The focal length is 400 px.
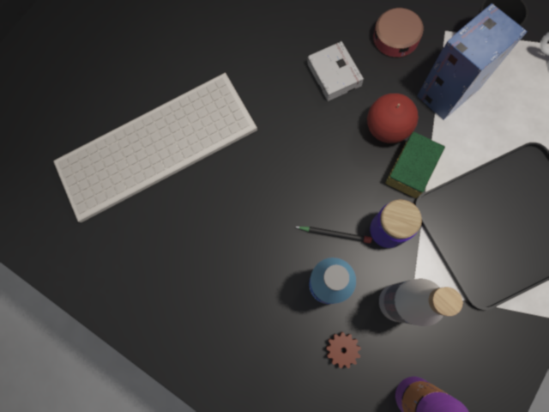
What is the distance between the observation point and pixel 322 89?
74.2 centimetres

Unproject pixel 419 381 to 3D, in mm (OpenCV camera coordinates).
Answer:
(209, 254, 577)

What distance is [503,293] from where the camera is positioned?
2.079 feet

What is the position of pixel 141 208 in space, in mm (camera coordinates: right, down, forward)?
(-238, 4, 715)

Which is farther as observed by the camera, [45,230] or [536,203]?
[45,230]

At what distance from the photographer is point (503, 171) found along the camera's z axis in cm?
68.1

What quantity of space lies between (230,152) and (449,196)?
38.9cm

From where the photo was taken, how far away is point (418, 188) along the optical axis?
25.43 inches

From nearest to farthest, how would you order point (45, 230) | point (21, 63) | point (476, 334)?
1. point (476, 334)
2. point (45, 230)
3. point (21, 63)

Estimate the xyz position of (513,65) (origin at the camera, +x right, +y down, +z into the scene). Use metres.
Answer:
(0.437, -0.257, 0.730)

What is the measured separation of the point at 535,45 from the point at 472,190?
1.022ft

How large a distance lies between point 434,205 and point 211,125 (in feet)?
1.362

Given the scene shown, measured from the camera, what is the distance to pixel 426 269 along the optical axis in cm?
65.4

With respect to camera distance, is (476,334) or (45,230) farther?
(45,230)

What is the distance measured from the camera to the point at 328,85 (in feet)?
2.359

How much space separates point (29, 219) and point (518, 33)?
33.58 inches

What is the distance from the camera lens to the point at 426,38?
2.483 ft

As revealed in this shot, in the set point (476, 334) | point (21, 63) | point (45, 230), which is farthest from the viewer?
point (21, 63)

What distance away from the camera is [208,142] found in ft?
2.357

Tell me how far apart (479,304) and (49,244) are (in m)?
0.735

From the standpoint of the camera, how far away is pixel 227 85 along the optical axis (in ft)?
2.449

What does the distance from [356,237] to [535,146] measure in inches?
13.70

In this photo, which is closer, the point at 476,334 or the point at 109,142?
the point at 476,334
